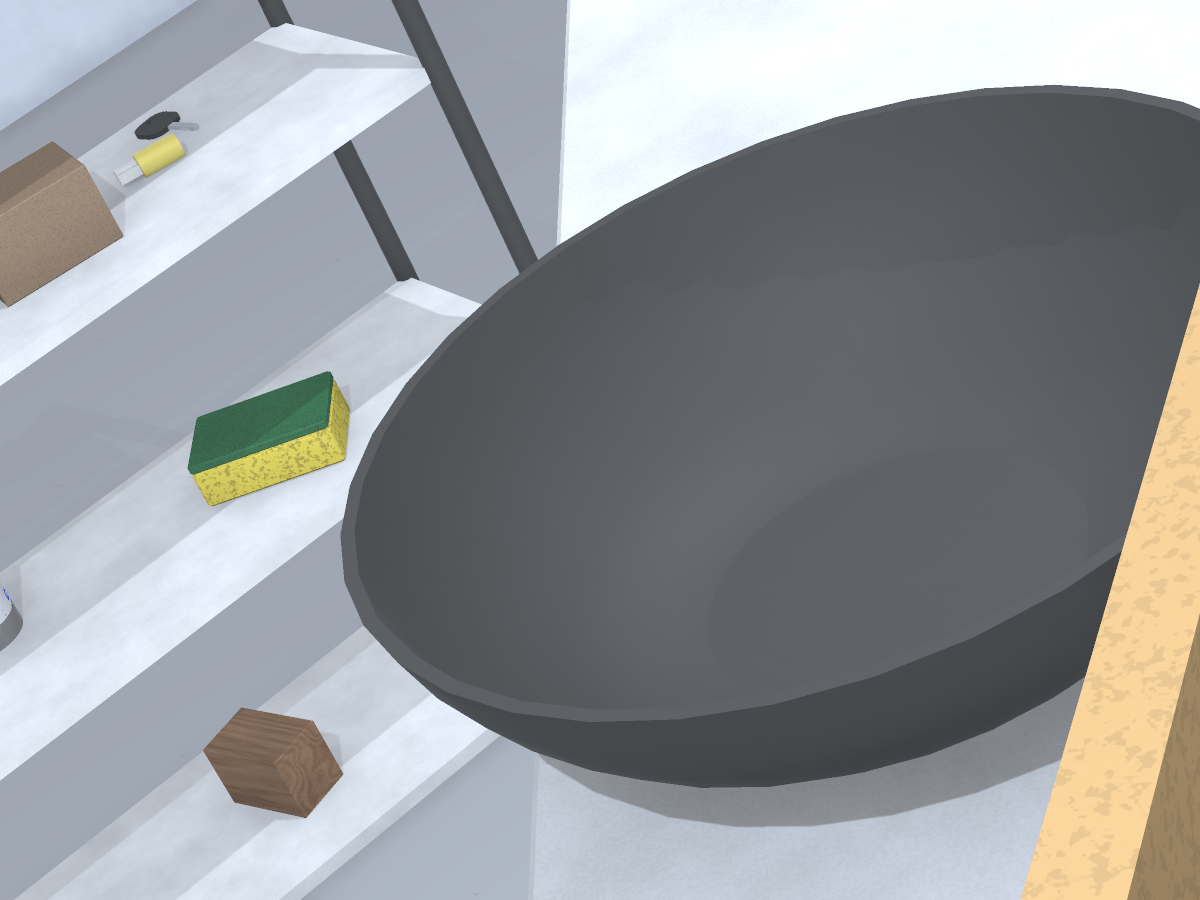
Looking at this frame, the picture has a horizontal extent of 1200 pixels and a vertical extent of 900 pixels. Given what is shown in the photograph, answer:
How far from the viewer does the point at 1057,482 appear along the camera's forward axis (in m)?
0.567

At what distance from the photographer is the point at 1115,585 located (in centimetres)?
34.5

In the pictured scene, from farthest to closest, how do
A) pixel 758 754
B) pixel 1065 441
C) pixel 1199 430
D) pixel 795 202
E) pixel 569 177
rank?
1. pixel 569 177
2. pixel 795 202
3. pixel 1065 441
4. pixel 758 754
5. pixel 1199 430

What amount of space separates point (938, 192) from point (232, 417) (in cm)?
126.4

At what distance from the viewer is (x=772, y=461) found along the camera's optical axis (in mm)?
608

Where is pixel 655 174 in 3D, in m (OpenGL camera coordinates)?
(0.015, 0.073, -0.752)

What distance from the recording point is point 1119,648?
1.100ft

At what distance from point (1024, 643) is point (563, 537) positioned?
0.154 metres

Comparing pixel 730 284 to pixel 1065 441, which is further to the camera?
pixel 730 284

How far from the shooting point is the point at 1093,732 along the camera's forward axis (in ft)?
1.066

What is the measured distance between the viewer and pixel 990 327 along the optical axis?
0.602m

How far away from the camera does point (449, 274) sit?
245.1 centimetres

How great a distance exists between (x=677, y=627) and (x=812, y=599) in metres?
0.029

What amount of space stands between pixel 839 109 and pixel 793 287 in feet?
0.442

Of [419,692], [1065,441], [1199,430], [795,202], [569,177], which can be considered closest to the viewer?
[1199,430]

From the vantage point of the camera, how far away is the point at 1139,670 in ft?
1.085

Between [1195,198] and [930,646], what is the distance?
151 millimetres

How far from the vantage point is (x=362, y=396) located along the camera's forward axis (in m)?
1.862

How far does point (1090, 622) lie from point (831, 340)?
0.164 metres

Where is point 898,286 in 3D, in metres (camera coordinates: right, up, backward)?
(0.065, 0.036, -0.614)

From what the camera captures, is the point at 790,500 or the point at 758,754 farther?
the point at 790,500

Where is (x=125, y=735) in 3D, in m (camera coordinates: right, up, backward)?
(-0.346, -0.208, -2.055)
